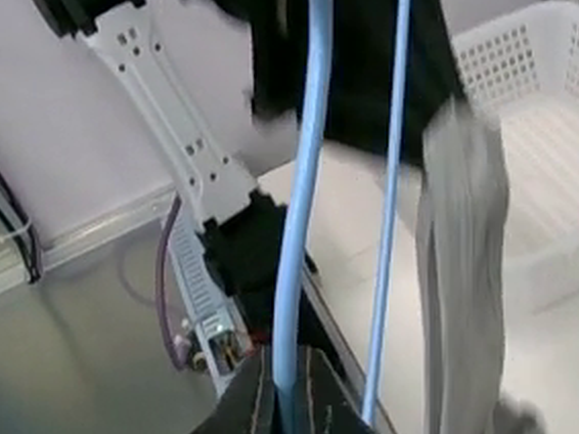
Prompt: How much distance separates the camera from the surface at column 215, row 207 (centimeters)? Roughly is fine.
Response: Its depth is about 69 cm.

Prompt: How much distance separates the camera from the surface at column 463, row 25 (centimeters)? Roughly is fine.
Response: Its depth is about 103 cm.

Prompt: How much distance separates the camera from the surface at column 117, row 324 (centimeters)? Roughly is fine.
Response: Its depth is about 88 cm.

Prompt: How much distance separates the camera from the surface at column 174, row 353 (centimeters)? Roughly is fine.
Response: Its depth is about 80 cm.

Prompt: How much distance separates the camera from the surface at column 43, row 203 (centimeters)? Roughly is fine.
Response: Its depth is about 100 cm.

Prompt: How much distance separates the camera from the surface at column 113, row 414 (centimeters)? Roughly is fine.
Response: Its depth is about 77 cm.

